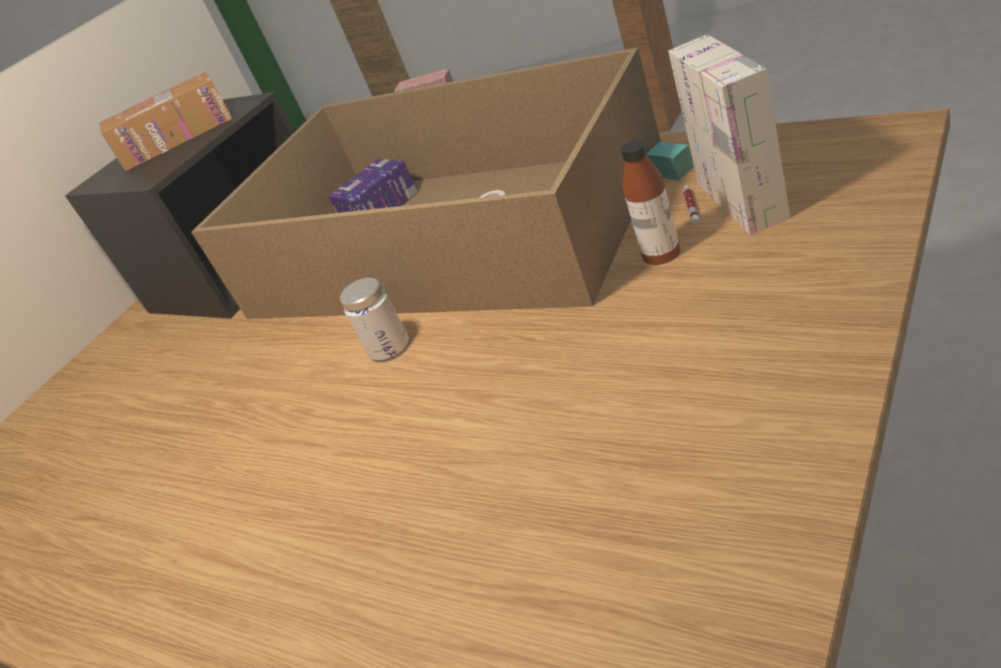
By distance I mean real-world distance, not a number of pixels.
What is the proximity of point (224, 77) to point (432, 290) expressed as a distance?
0.846 meters

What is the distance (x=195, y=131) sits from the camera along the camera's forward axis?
55.33 inches

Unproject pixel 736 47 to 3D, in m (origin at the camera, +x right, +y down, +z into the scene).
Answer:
(0.854, -1.038, 3.127)

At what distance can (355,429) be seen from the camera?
1072 mm

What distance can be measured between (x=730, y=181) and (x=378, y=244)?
1.546 ft

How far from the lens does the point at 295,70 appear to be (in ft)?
12.754

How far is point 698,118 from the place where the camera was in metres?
1.126

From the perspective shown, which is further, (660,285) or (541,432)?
(660,285)

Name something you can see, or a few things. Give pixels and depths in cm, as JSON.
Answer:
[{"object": "jar", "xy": [374, 319], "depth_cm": 112.4}, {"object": "box", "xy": [164, 121], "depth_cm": 138.0}]

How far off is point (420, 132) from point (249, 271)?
1.338 feet

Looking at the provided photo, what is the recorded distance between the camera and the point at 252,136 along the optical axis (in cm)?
154.7

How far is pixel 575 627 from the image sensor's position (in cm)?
74.9

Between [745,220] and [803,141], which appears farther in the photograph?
[803,141]

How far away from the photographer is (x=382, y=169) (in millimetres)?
1510

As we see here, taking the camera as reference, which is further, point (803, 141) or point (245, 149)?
point (245, 149)

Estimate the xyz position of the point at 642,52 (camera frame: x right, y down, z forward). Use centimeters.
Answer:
(43.4, -86.3, 264.3)

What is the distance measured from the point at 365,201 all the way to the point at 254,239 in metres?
0.261

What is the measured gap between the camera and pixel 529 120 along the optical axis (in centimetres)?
141.8
